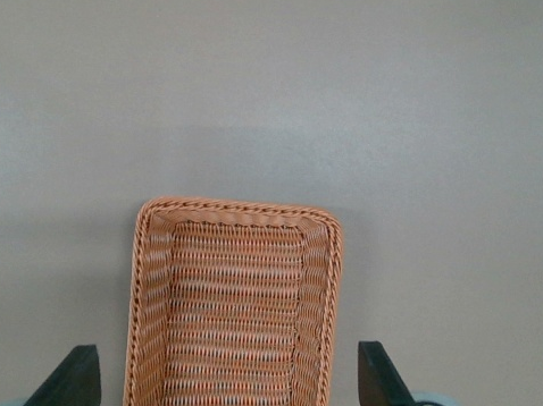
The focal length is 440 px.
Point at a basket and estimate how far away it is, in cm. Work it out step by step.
Location: (236, 279)
Endpoints: (129, 327), (332, 341)
Size in pixels = sqrt((332 - 129)^2 + (341 - 327)^2) = 203 px
Real size: about 24.2 cm
Distance = focal length * real size / size in pixels = 440 * 24.2 / 203 = 52.5 cm
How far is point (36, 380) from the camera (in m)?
0.578
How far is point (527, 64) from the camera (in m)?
0.574
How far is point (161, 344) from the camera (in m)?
0.565
